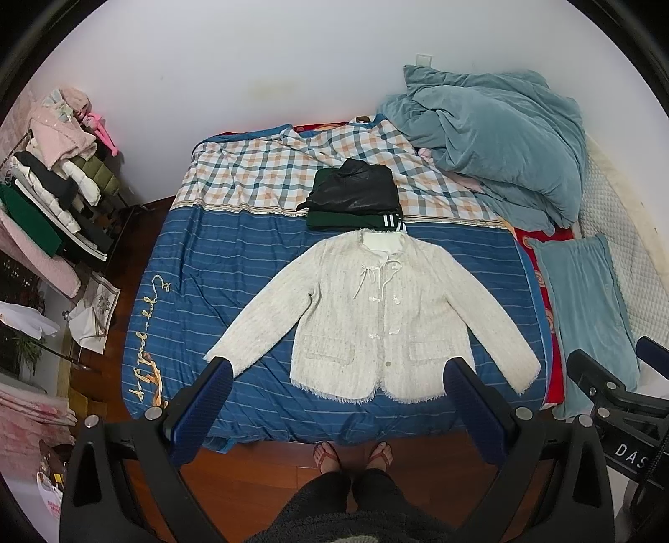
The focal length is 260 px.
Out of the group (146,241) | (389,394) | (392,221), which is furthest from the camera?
(146,241)

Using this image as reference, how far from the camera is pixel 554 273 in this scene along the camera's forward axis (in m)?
0.682

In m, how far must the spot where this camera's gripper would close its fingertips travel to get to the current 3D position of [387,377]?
0.518

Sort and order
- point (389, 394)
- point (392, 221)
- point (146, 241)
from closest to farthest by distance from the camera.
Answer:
point (389, 394) < point (392, 221) < point (146, 241)

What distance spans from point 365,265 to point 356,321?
0.182 m

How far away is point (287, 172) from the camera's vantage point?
102.9 centimetres

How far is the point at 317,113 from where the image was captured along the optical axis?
116.5 cm

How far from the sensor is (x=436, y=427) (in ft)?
1.797

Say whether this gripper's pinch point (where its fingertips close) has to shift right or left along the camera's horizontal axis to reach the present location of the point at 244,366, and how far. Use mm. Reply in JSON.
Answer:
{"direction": "left", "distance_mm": 232}

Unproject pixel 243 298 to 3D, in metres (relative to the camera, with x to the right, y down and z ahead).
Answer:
(-0.273, 0.047, 0.757)

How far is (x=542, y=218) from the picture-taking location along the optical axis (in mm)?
769

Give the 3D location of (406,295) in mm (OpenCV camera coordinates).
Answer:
(208, 35, 713)

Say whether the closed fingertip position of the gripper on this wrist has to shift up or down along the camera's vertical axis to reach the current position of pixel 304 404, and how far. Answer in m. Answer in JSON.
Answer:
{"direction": "down", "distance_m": 0.263}

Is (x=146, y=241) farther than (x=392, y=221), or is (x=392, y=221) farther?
(x=146, y=241)

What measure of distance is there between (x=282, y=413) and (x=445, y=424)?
41.7 centimetres

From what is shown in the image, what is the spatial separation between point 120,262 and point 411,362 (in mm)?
2059

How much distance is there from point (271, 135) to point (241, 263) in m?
0.806

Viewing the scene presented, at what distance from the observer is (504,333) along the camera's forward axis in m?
0.613

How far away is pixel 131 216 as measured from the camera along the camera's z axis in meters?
1.664

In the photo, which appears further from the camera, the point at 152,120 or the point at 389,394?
the point at 152,120

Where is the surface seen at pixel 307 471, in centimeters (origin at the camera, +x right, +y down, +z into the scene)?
(-10.6, 77.5, 85.1)

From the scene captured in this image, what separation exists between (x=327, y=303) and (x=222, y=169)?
0.870 metres

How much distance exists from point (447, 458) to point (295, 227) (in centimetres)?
113.2

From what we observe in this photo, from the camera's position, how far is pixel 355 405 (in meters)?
0.572

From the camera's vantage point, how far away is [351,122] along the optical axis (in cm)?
113.2

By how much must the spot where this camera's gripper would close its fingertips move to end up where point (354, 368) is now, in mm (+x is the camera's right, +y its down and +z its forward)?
(55, 176, 484)
